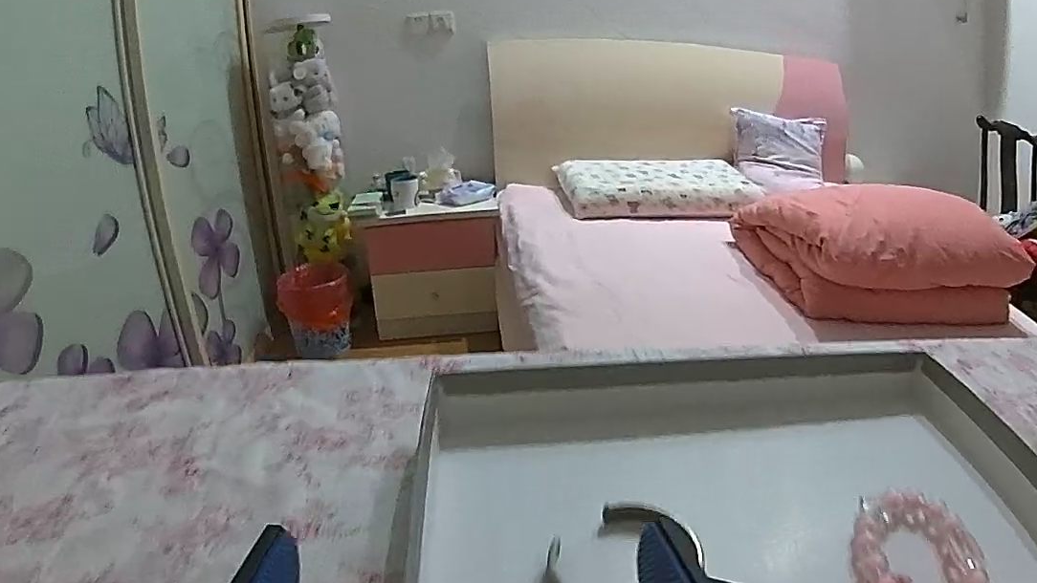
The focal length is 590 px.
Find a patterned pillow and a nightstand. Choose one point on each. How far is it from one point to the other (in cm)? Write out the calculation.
Patterned pillow: pixel (601, 187), depth ≈ 171.3 cm
Nightstand: pixel (430, 256), depth ≈ 191.7 cm
Gap across the image ≈ 56.0 cm
Depth gap = 191.7 - 171.3 = 20.4 cm
Total distance = √(gap across the image² + depth gap²) = √(56.0² + 20.4²) = 59.6 cm
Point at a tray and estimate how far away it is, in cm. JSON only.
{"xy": [760, 454], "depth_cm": 28.3}
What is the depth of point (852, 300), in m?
1.046
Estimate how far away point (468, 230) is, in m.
1.866
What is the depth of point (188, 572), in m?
0.235
